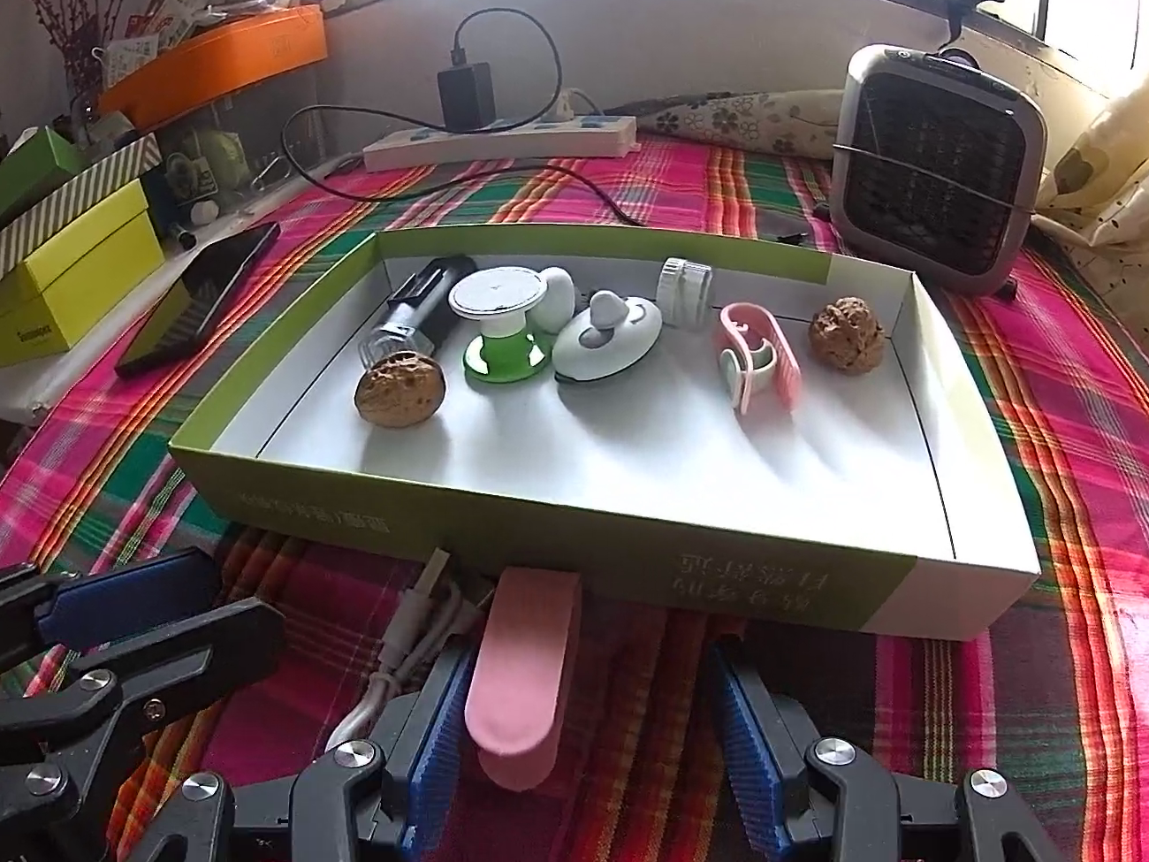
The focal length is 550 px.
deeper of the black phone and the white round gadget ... The black phone.
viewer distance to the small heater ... 19.7 cm.
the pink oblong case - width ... 1.9 cm.
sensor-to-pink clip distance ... 17.5 cm.
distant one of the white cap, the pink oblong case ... The white cap.
